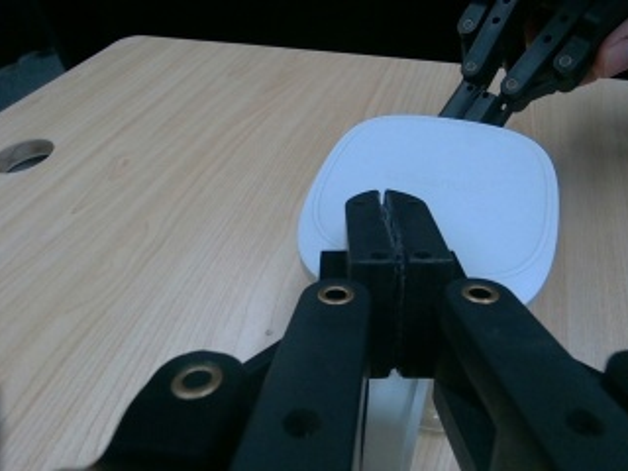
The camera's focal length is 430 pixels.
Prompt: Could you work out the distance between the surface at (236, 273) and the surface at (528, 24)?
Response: 213 mm

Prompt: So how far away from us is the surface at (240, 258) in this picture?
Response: 278 mm

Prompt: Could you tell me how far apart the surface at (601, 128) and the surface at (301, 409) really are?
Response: 395 mm

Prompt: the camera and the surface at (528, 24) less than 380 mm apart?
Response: yes

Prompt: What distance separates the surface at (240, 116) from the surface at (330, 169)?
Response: 275 mm

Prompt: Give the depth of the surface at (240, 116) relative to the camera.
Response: 401 mm

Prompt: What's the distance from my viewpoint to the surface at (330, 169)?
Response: 150 mm

